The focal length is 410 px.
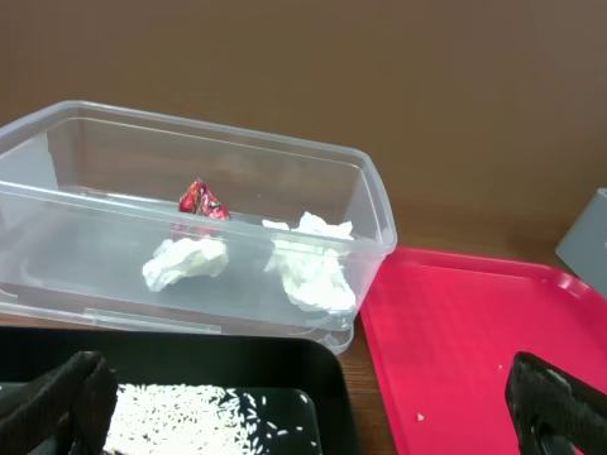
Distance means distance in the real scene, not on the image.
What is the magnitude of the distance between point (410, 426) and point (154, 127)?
0.359 m

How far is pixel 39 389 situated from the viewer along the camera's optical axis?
0.073 m

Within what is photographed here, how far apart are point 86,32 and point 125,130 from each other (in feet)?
0.600

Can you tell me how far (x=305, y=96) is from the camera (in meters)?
0.562

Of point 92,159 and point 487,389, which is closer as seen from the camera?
point 487,389

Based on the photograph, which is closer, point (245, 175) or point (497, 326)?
point (497, 326)

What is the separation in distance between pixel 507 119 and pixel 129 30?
0.530m

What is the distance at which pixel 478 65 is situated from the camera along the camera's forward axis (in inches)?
21.87

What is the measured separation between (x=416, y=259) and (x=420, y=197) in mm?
204

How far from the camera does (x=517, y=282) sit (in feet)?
1.554

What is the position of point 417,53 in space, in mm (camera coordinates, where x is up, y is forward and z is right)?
(232, 542, 153)

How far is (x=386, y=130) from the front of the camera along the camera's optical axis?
1.953ft

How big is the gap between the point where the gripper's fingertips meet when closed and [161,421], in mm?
200

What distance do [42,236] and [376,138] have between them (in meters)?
0.447

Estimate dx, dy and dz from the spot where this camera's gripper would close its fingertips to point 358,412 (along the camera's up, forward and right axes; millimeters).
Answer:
(-97, 193, 38)

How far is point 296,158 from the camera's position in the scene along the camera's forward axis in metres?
0.435

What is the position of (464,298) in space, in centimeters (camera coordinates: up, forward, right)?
(-7.4, 42.4, 16.9)

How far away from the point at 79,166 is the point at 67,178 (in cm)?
2.0

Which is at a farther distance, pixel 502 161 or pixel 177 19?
pixel 502 161

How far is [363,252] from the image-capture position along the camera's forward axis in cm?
28.3

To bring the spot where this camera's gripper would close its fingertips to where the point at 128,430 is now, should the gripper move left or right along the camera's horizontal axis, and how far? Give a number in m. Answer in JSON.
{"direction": "left", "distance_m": 0.105}

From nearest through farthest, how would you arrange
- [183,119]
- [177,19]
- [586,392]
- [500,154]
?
1. [586,392]
2. [183,119]
3. [177,19]
4. [500,154]

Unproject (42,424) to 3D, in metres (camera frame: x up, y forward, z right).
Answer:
(-0.035, 0.072, -0.046)

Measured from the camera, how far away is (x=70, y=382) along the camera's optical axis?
0.080 m

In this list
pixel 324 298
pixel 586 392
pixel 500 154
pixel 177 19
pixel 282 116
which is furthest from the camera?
pixel 500 154

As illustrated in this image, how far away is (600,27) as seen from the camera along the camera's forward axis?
540 millimetres

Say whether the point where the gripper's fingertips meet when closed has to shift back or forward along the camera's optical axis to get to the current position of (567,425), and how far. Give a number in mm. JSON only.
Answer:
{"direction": "back", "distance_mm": 23}
